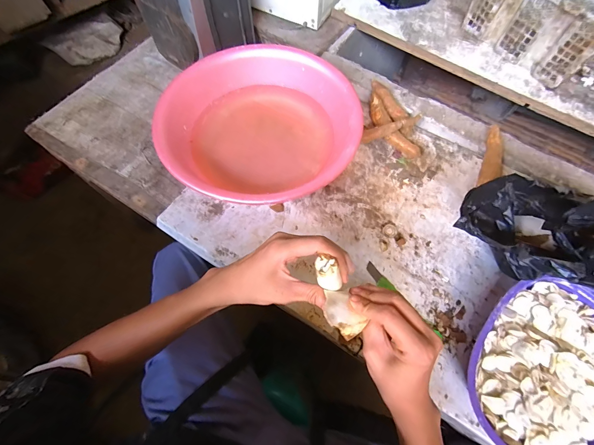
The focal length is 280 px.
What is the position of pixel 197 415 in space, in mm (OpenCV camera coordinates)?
(-151, 293, 431)

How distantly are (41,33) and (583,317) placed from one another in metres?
2.499

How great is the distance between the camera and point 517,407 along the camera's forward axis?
42.1 cm

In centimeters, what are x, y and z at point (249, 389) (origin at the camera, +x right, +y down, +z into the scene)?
(-8.0, 28.4, 48.2)

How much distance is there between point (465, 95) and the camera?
1454 millimetres

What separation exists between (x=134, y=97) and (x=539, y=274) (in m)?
0.995

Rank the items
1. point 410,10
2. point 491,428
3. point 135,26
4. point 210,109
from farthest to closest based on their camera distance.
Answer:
point 135,26
point 410,10
point 210,109
point 491,428

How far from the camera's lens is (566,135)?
4.585ft

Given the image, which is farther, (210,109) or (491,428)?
(210,109)

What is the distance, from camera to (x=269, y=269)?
0.292m

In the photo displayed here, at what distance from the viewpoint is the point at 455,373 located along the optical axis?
0.491 meters

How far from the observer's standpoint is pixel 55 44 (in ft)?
5.517

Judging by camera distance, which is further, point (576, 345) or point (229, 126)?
point (229, 126)

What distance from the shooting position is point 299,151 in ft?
2.197

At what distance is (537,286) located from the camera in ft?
1.663

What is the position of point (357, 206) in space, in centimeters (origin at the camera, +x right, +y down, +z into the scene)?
(13.5, -3.6, 63.2)

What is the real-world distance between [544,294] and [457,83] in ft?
4.240

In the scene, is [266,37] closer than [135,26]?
Yes

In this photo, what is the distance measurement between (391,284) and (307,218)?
0.218 m

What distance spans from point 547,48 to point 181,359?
1.052 metres

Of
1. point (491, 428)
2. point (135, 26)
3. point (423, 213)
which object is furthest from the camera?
point (135, 26)

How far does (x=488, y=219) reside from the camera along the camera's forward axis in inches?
19.47

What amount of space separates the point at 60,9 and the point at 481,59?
2064mm
